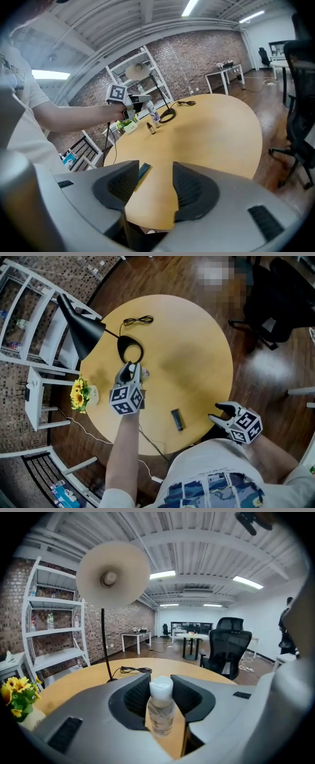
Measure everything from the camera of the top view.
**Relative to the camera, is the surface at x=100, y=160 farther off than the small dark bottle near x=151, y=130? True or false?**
true

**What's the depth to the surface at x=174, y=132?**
0.419 meters

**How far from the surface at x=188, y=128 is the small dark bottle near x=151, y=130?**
0.221 meters

